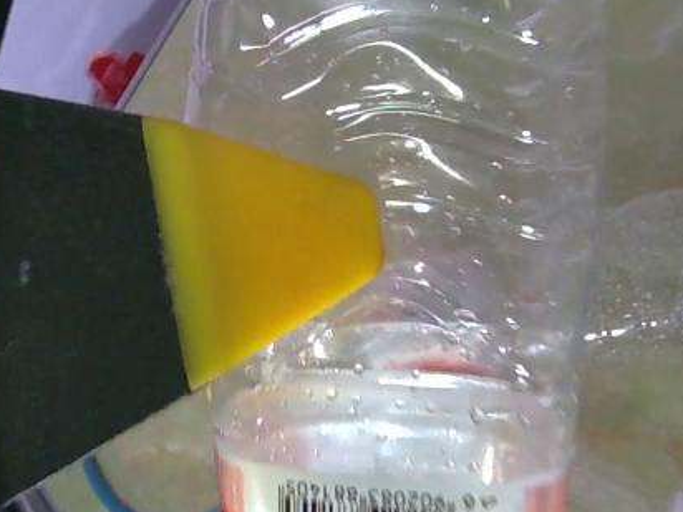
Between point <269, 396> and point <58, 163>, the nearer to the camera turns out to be point <58, 163>.
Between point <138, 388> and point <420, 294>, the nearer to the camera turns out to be point <138, 388>.
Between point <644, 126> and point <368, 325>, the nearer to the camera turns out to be point <368, 325>.
